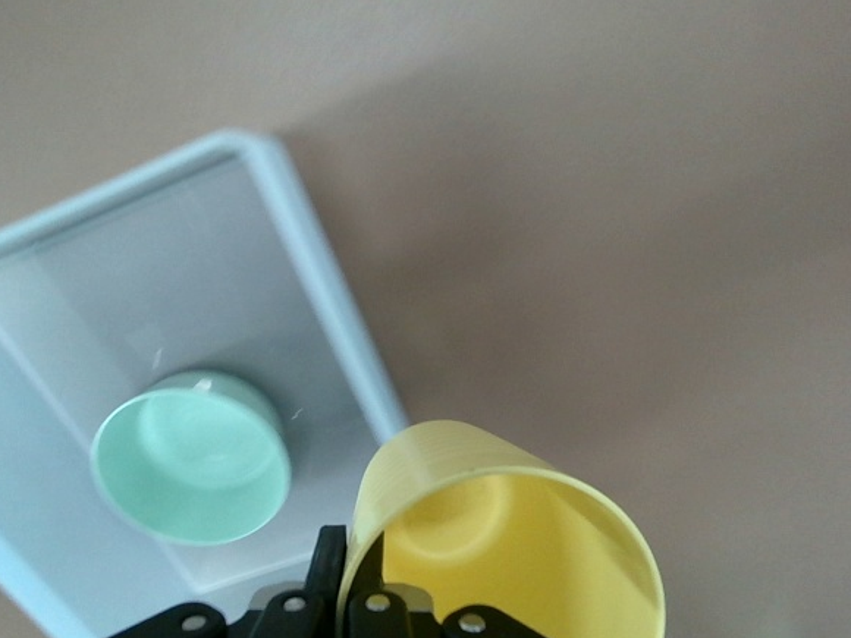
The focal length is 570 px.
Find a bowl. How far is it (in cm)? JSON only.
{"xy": [192, 456], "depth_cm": 41.0}
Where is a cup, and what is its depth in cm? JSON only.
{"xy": [514, 559], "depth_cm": 19.9}
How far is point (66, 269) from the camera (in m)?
0.345
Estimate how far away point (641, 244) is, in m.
0.350
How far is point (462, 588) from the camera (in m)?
0.197
